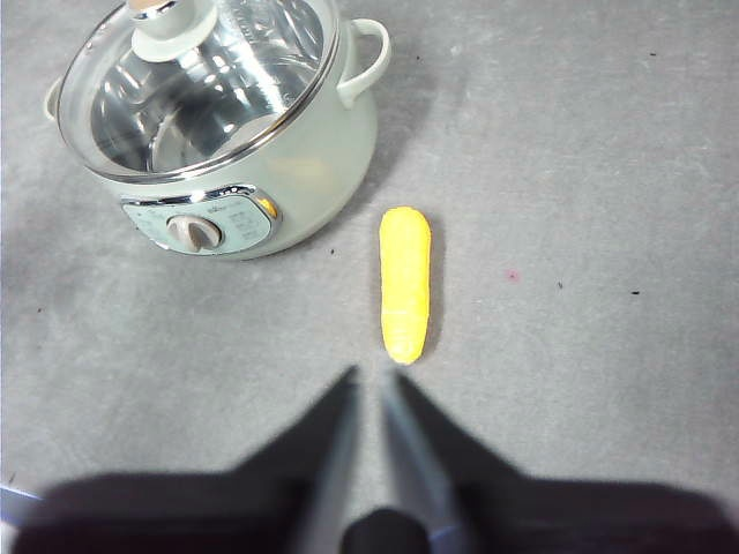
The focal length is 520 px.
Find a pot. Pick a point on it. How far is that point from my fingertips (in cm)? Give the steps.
Where the fingertips would meet: pixel (378, 375), depth ≈ 13.4 cm
Pot: pixel (222, 115), depth ≈ 52.1 cm
Ahead = object depth − fingertip depth = 52.1 − 13.4 = 38.7 cm
Right of the fingertips ≈ -15.6 cm
Down from the fingertips ≈ -18.5 cm
Distance = √(ahead² + right² + down²) = √(38.7² + (-15.6)² + (-18.5)²) = 45.6 cm
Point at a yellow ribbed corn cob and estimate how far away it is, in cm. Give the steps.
Pixel: (404, 227)
Edges: (405, 207), (405, 364)
Apparent span = 364 − 207 = 157 px
Actual span ≈ 13.0 cm
Depth = focal length × actual span ÷ apparent span = 520 × 13.0 ÷ 157 = 43.1 cm
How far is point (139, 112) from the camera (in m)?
0.473
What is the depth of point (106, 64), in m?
0.456
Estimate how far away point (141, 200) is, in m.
0.386
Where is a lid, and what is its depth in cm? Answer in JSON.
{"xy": [178, 85], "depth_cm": 49.0}
